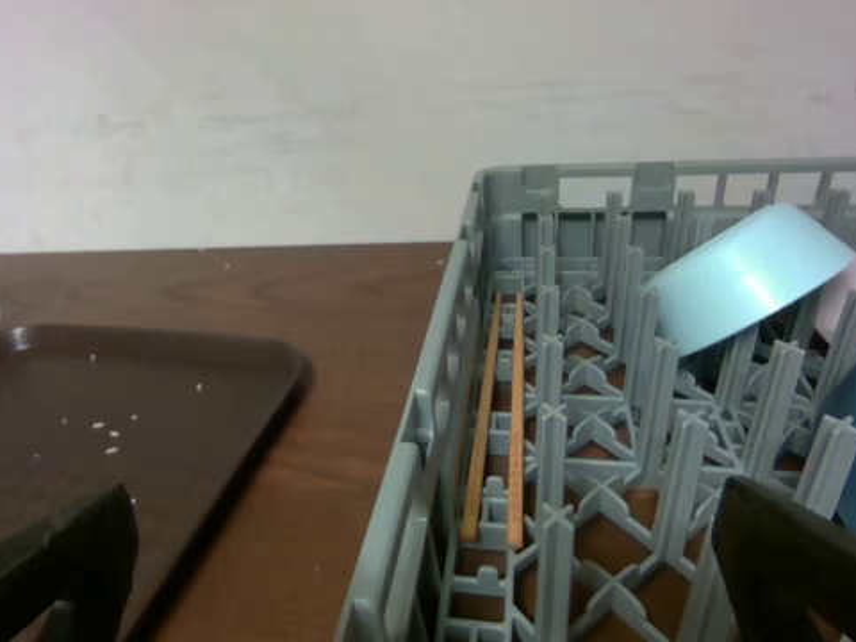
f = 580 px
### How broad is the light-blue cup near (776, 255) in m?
0.052 m

